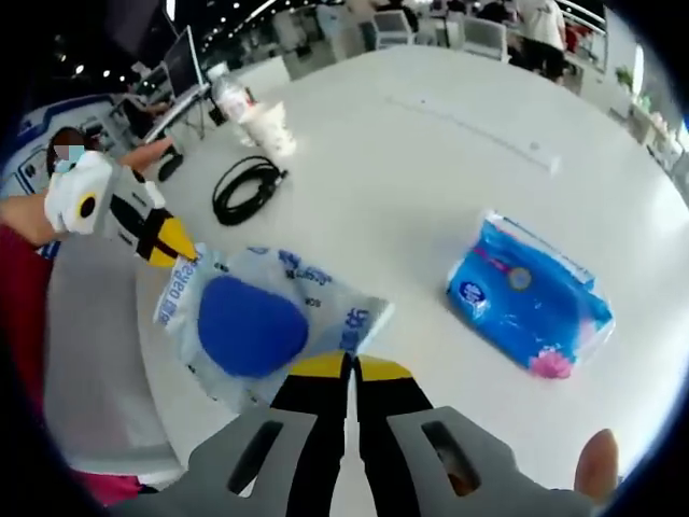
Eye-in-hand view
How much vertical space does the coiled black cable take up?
1.6 centimetres
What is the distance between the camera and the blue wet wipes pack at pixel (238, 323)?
16.2 centimetres
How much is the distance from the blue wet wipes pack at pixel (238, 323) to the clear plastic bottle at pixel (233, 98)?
35.4 centimetres
